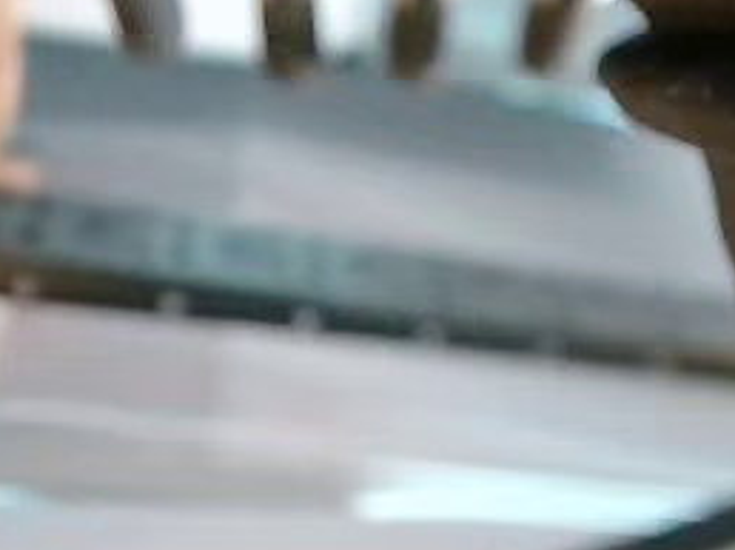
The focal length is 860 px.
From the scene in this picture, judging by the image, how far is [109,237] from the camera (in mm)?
354

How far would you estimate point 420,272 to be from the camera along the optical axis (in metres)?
0.407

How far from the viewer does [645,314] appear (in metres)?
0.441

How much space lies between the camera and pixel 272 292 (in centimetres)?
37.4

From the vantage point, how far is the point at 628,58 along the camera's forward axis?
79 millimetres

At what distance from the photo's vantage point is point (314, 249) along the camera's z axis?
1.284 feet

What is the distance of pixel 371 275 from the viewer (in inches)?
15.61
